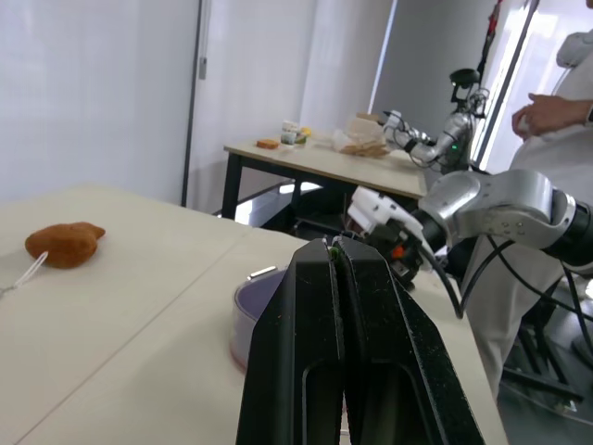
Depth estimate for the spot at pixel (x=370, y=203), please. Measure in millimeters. Approximately 346 mm.
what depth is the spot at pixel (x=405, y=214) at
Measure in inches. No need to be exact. Maybe 14 in.
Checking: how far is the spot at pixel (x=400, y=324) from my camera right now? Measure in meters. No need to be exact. It's 0.06 m away.
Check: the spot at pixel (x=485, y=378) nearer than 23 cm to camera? no
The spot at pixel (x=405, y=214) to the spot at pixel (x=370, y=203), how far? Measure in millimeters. Estimated: 37 mm.
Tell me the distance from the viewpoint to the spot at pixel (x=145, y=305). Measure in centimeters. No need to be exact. It's roughly 43 cm from the lens.
